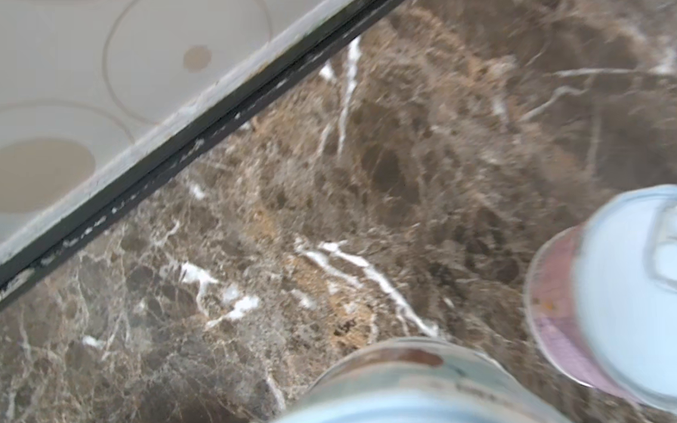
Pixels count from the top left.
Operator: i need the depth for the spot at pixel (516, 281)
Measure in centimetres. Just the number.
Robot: 18.9
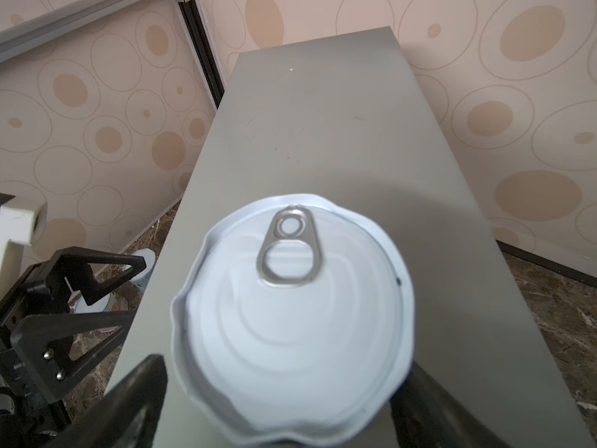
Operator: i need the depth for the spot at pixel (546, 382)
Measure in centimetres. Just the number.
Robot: 11.2
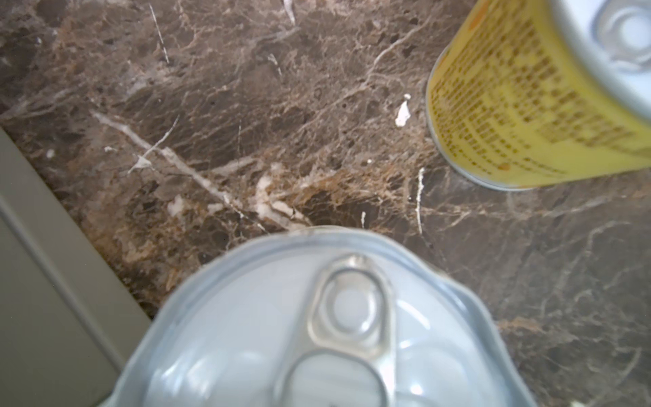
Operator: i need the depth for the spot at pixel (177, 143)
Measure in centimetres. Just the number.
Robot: 10.9
